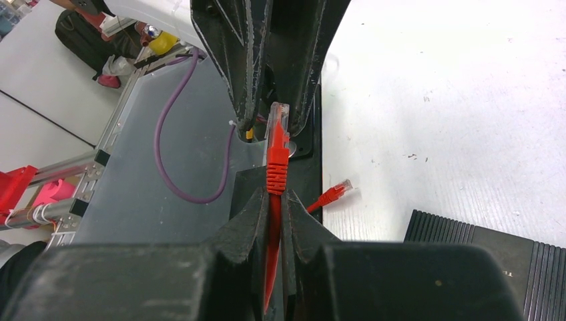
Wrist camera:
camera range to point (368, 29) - 47.7 centimetres
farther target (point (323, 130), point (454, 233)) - point (323, 130)
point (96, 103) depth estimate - 231.2 centimetres
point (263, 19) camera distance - 12.0 centimetres
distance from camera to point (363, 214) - 32.0 centimetres
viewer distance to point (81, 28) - 206.2 centimetres
